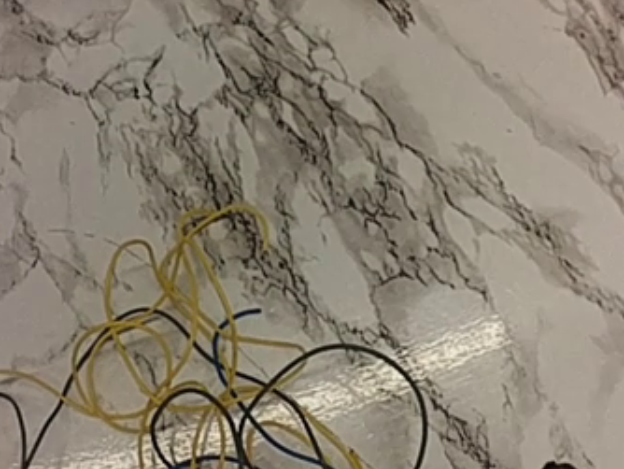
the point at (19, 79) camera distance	32cm
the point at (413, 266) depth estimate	30cm
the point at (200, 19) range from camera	34cm
